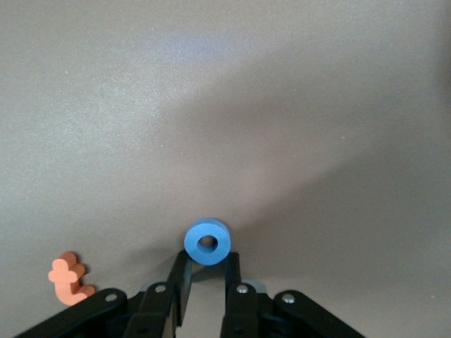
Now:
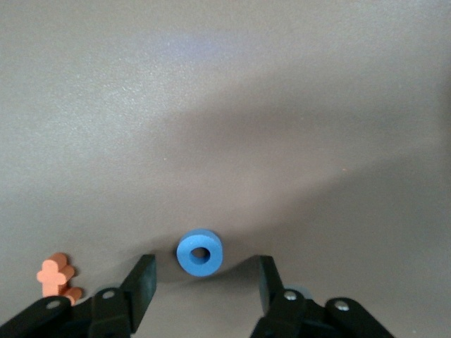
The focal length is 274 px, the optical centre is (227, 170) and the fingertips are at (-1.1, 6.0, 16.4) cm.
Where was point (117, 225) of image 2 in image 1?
[122, 218]
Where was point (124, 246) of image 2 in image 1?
[131, 239]
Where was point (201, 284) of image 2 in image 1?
[211, 272]
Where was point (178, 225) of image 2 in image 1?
[184, 215]
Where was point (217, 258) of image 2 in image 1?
[225, 245]
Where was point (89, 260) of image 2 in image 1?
[98, 256]
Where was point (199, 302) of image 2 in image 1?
[212, 291]
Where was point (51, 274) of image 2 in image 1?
[62, 273]
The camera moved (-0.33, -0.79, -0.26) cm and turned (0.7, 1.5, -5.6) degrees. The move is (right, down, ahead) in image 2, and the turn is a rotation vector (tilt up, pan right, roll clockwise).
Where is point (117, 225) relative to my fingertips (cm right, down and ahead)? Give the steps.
Match in image 1: (122, 218)
Lens distortion: small
Without the rotation = (122, 218) rotated by (-0.7, -1.5, 5.6) degrees = (109, 211)
Shift in y = 211 - 225 = -14 px
Pixels from centre = 211 - 170 = 41 px
Depth = (focal length · move down - pixels from centre · move ahead) / shift = (274 · (-0.79) - 41 · (-0.26)) / (-14) = (-216.46 - (-10.66)) / (-14) = -205.8 / (-14) = 14.7 cm
Right of the camera = (x - centre x) · depth / focal length = (117 - 227) · 14.7 / 274 = -5.9 cm
Down from the camera = (y - centre y) · depth / focal length = (225 - 170) · 14.7 / 274 = 3.0 cm
Offset = (right, down, depth) - fingertips = (-5.9, 3.0, 14.7) - (-1.1, 6.0, 16.4) = (-4.8, -3.0, -1.7) cm
Would the fingertips close on that exact spot? no
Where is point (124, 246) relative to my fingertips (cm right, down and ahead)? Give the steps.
Match in image 1: (131, 239)
Lens distortion: small
Without the rotation = (131, 239) rotated by (-0.7, -1.5, 5.6) degrees = (116, 233)
Shift in y = 233 - 246 = -13 px
Pixels from centre = 233 - 170 = 63 px
Depth = (focal length · move down - pixels from centre · move ahead) / shift = (274 · (-0.79) - 63 · (-0.26)) / (-13) = (-216.46 - (-16.38)) / (-13) = -200.08 / (-13) = 15.4 cm
Right of the camera = (x - centre x) · depth / focal length = (124 - 227) · 15.4 / 274 = -5.8 cm
Down from the camera = (y - centre y) · depth / focal length = (246 - 170) · 15.4 / 274 = 4.3 cm
Offset = (right, down, depth) - fingertips = (-5.8, 4.3, 15.4) - (-1.1, 6.0, 16.4) = (-4.7, -1.7, -1.0) cm
Would the fingertips close on that exact spot? maybe
